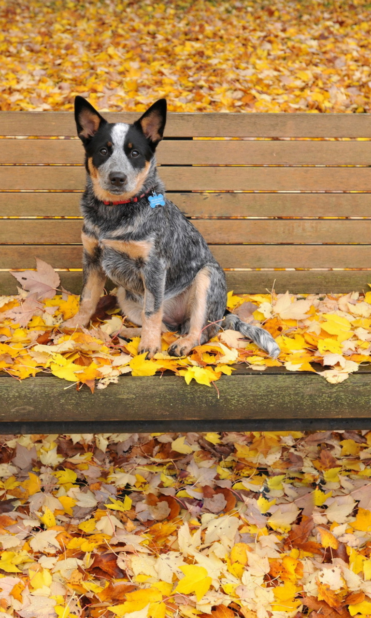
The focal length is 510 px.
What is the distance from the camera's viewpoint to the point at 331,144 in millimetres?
3020

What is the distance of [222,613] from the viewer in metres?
1.90

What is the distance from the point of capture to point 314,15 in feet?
23.3

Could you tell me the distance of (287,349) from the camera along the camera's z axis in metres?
2.34

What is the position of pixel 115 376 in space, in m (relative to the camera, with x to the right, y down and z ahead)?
(-0.28, 0.26, 2.01)

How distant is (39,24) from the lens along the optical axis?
22.1 feet

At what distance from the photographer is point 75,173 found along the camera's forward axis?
9.82 feet

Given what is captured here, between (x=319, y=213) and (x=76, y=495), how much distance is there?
6.84 feet

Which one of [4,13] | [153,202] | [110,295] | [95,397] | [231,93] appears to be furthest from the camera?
[4,13]

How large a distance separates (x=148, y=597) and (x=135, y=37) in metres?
6.36

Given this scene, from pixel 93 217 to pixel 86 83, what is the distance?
3214 mm

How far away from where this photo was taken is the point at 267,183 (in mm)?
3049

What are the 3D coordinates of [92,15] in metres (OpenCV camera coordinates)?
(-1.28, -4.03, 7.02)

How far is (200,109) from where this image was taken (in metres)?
4.44

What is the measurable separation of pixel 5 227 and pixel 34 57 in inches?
146

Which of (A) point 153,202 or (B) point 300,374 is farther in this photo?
(A) point 153,202

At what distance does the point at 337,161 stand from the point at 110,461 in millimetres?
2174

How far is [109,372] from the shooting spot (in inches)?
79.6

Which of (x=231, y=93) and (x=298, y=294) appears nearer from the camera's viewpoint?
(x=298, y=294)

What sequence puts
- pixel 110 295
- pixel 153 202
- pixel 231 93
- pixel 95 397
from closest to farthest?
pixel 95 397 → pixel 153 202 → pixel 110 295 → pixel 231 93

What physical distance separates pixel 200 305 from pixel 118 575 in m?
1.22

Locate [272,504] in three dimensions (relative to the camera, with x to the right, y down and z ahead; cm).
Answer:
(41, 92, 242)
